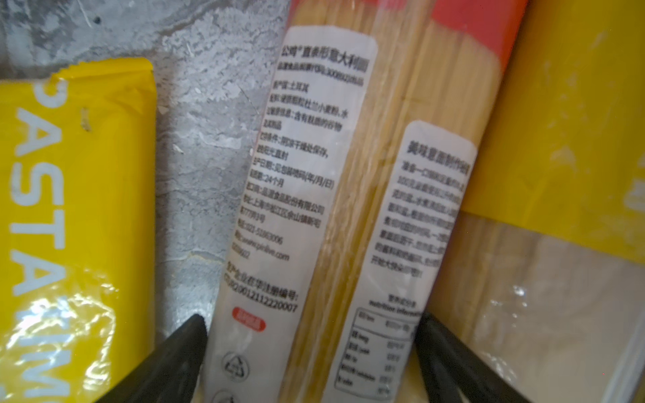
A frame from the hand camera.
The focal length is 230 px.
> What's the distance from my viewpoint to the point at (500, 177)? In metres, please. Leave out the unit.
0.090
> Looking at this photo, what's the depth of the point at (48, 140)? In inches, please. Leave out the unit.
3.0
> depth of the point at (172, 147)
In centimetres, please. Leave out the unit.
10.3
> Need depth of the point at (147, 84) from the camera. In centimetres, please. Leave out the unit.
8.8
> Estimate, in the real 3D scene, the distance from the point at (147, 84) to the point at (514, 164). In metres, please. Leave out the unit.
0.145
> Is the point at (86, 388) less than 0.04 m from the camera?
No.
